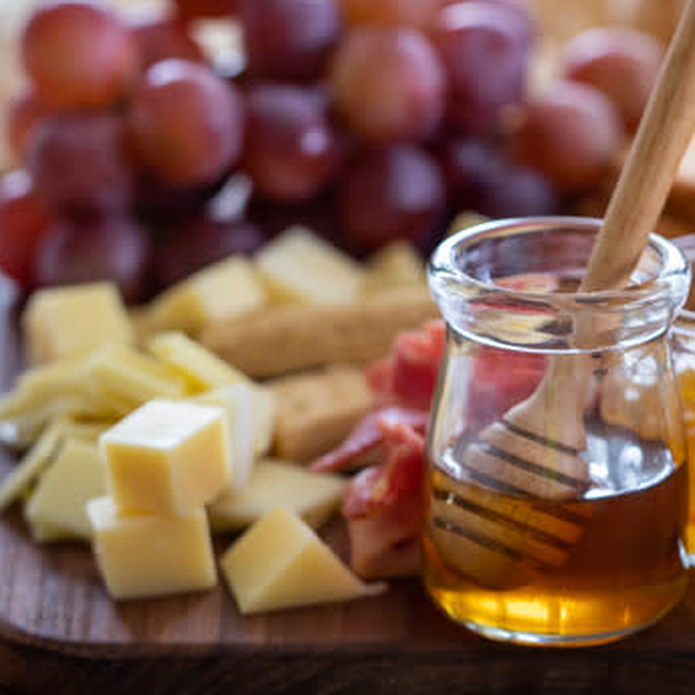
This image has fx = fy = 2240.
Q1. What distance separates the pale yellow cheese block at (287,566) from the camera in millimeters? Leave out the unit.
A1. 396

Q2. which one is more distant the small glass jar at (552,437) or the red grape at (479,63)
A2. red grape

Q3. Where along the depth axis is the wooden honey dipper, counting from the camera in millimeters? Leave out the unit.
A3. 378

Q4. Find the distance between the spot at pixel (67,514) and the camera. [millimeters] Leave out the unit.
A4. 419

Q5. camera to the spot at pixel (320,298) distance pls
[millimeters] Leave out the unit.
A5. 486

